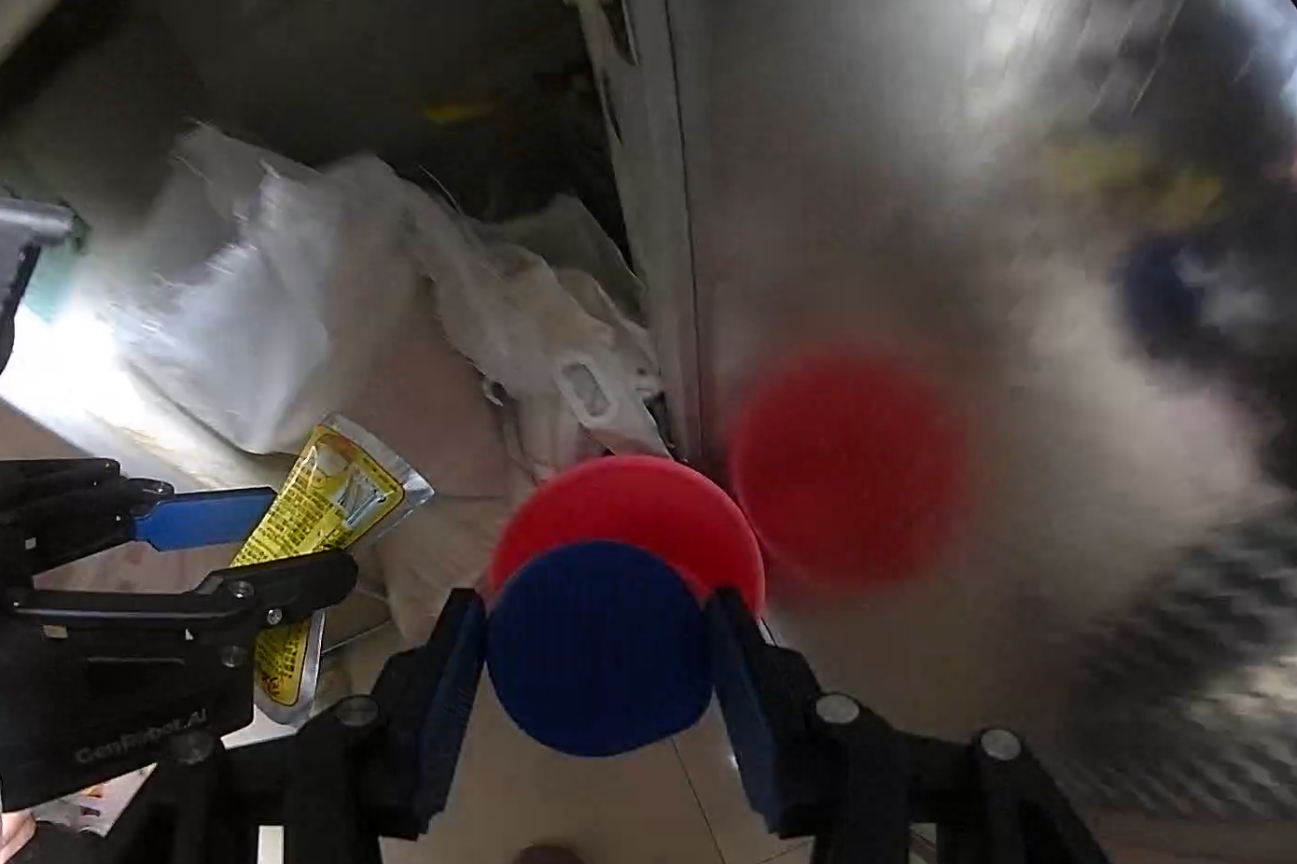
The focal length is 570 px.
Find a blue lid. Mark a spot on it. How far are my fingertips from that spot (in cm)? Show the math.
Where the fingertips would meet: pixel (601, 612), depth: about 12.9 cm
Blue lid: pixel (600, 663), depth: about 10.3 cm
Ahead = object depth - fingertip depth = 10.3 - 12.9 = -2.6 cm
Right of the fingertips: about 0.0 cm
Down from the fingertips: about 0.3 cm
Straight-line distance = sqrt(ahead^2 + right^2 + down^2) = sqrt((-2.6)^2 + 0.0^2 + 0.3^2) = 2.6 cm
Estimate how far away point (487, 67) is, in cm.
32.8
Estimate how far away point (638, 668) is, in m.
0.104
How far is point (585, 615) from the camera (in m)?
0.105
